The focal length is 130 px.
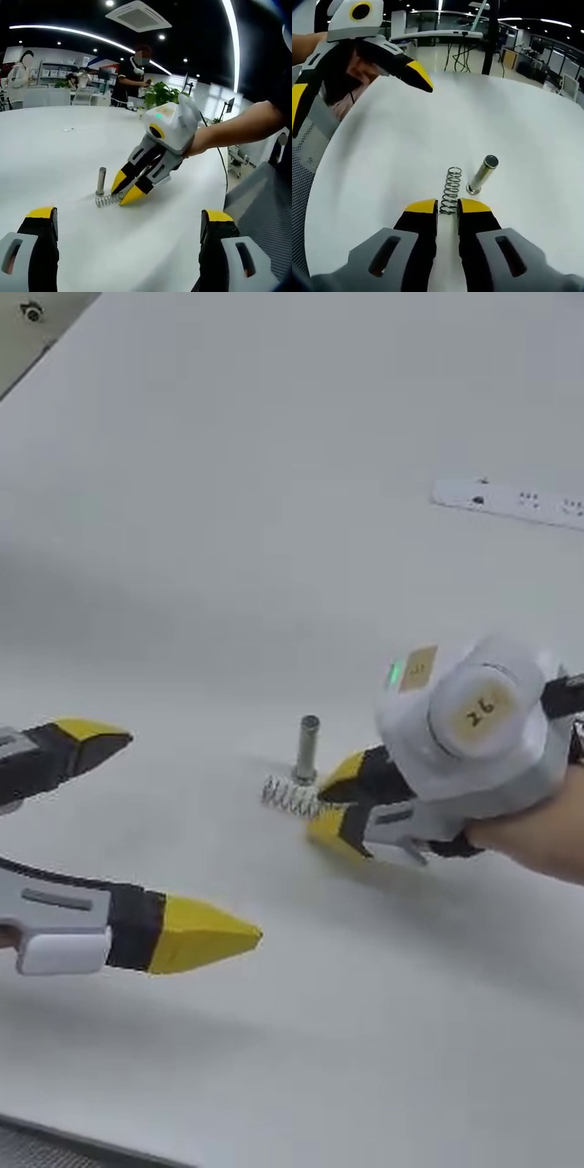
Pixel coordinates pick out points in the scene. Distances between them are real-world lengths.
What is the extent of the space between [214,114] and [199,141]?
4972 mm

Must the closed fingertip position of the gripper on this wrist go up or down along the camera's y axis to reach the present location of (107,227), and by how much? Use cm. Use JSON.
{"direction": "down", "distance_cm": 5.8}

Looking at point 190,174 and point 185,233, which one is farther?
point 190,174

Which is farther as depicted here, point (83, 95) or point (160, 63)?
point (160, 63)

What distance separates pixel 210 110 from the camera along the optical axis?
14.428ft

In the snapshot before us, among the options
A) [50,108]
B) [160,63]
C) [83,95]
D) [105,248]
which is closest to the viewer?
[105,248]

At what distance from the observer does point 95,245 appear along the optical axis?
0.124 m

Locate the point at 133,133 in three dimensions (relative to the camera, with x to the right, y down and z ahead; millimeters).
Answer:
(-58, -56, 605)

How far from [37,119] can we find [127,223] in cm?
65.3

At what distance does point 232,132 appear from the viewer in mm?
235

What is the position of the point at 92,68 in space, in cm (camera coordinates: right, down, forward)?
(-202.5, -310.6, 415.1)

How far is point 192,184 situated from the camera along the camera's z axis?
0.333m

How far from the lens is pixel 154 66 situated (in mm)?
4918

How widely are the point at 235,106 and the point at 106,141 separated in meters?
5.147

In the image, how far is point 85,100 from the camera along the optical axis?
8.918 ft

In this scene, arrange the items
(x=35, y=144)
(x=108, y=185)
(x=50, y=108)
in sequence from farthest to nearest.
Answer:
(x=50, y=108) > (x=35, y=144) > (x=108, y=185)

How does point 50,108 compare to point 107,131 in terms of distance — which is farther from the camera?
point 50,108

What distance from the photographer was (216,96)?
4.202 m

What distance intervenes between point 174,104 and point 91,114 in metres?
0.738

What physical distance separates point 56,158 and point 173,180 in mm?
309

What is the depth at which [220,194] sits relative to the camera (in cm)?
31.7

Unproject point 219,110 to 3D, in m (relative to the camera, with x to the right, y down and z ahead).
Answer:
(2.806, -1.332, 4.206)

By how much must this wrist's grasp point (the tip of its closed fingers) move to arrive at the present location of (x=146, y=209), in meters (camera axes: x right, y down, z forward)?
(0.012, 0.053, 0.102)

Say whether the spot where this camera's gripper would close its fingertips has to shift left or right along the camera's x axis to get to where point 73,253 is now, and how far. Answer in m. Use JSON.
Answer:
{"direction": "left", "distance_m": 0.079}

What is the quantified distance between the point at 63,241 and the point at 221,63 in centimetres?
479.8

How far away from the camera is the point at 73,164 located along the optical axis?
27.1 cm

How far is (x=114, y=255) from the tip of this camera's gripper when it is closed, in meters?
0.084
